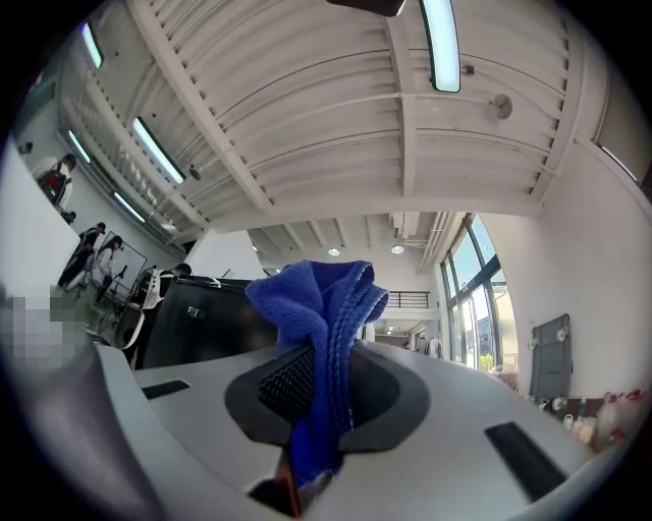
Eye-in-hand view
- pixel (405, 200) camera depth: 1.55 m
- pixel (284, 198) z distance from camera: 2.16 m
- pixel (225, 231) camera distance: 2.70 m
